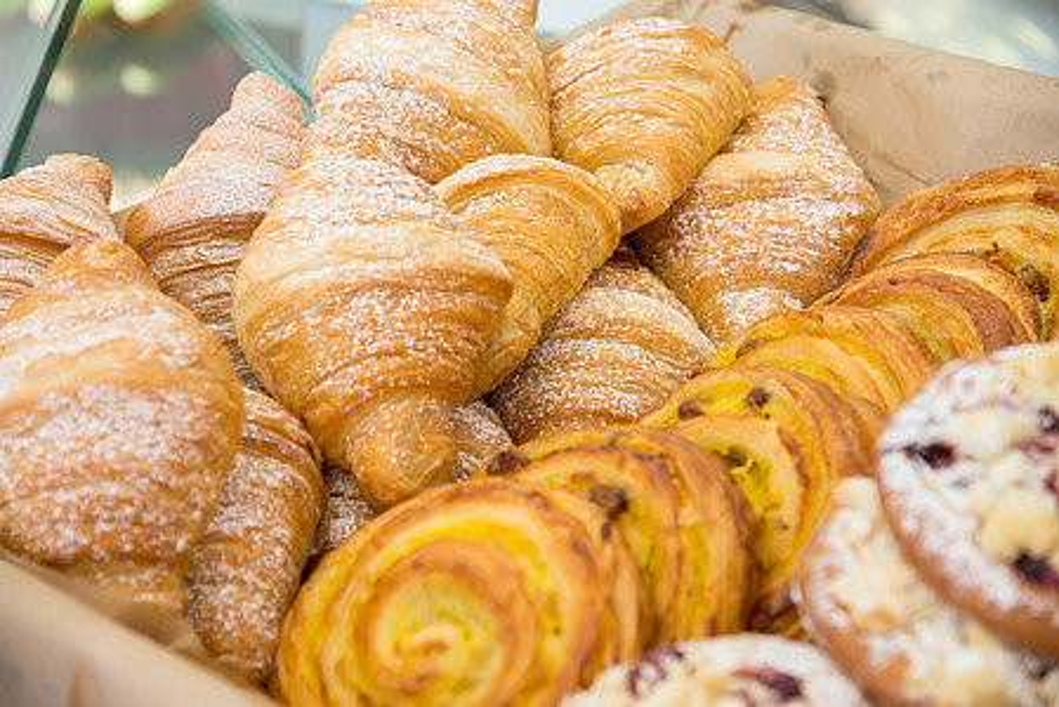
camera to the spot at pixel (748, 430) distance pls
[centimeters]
44.1

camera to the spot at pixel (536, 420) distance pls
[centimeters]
55.6

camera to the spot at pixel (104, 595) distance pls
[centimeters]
43.1

